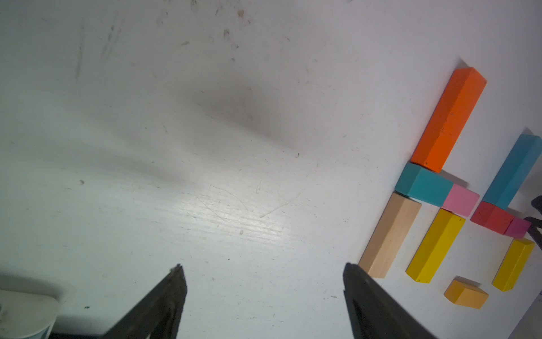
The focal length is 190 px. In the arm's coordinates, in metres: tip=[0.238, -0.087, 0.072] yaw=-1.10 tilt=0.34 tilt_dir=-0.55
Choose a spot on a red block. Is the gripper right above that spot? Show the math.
Red block: at (490, 217)
Where the gripper would land: (245, 210)
Error right in the picture ≈ 0.310 m
Error up in the picture ≈ -0.051 m
Picture right, in the arm's axes = (cos(yaw), sin(yaw)) = (cos(-1.10), sin(-1.10)) = (0.454, -0.891)
Picture up, in the arm's axes = (-sin(yaw), cos(yaw)) = (0.891, 0.454)
Move = error right × picture right + error up × picture up = 0.310 × (0.454, -0.891) + (-0.051) × (0.891, 0.454) = (0.095, -0.299) m
Goal = tip + move = (0.238, -0.087) + (0.095, -0.299) = (0.333, -0.386) m
Distance to move = √(0.095² + (-0.299)²) = 0.314 m
Lined up (within 0.02 m)? 0.314 ≥ 0.02, so no
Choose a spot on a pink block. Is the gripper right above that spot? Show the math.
Pink block: at (460, 202)
Where the gripper would land: (245, 210)
Error right in the picture ≈ 0.240 m
Error up in the picture ≈ -0.022 m (measured in the arm's xy plane; from this camera angle, the point appears above the landing spot)
Picture right, in the arm's axes = (cos(yaw), sin(yaw)) = (cos(-1.10), sin(-1.10)) = (0.454, -0.891)
Picture up, in the arm's axes = (-sin(yaw), cos(yaw)) = (0.891, 0.454)
Move = error right × picture right + error up × picture up = 0.240 × (0.454, -0.891) + (-0.022) × (0.891, 0.454) = (0.089, -0.224) m
Goal = tip + move = (0.238, -0.087) + (0.089, -0.224) = (0.327, -0.311) m
Distance to move = √(0.089² + (-0.224)²) = 0.241 m
Lined up (within 0.02 m)? 0.241 ≥ 0.02, so no
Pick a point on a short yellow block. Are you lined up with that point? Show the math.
Short yellow block: at (447, 225)
Where the gripper would land: (245, 210)
Error right in the picture ≈ 0.232 m
Error up in the picture ≈ -0.049 m
Picture right, in the arm's axes = (cos(yaw), sin(yaw)) = (cos(-1.10), sin(-1.10)) = (0.454, -0.891)
Picture up, in the arm's axes = (-sin(yaw), cos(yaw)) = (0.891, 0.454)
Move = error right × picture right + error up × picture up = 0.232 × (0.454, -0.891) + (-0.049) × (0.891, 0.454) = (0.062, -0.229) m
Goal = tip + move = (0.238, -0.087) + (0.062, -0.229) = (0.300, -0.316) m
Distance to move = √(0.062² + (-0.229)²) = 0.237 m
Lined up (within 0.02 m)? 0.237 ≥ 0.02, so no
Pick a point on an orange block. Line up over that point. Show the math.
Orange block: at (465, 86)
Where the gripper would land: (245, 210)
Error right in the picture ≈ 0.196 m
Error up in the picture ≈ 0.091 m
Picture right, in the arm's axes = (cos(yaw), sin(yaw)) = (cos(-1.10), sin(-1.10)) = (0.454, -0.891)
Picture up, in the arm's axes = (-sin(yaw), cos(yaw)) = (0.891, 0.454)
Move = error right × picture right + error up × picture up = 0.196 × (0.454, -0.891) + 0.091 × (0.891, 0.454) = (0.170, -0.133) m
Goal = tip + move = (0.238, -0.087) + (0.170, -0.133) = (0.408, -0.220) m
Distance to move = √(0.170² + (-0.133)²) = 0.216 m
Already lined up (within 0.02 m)? 0.216 ≥ 0.02, so no
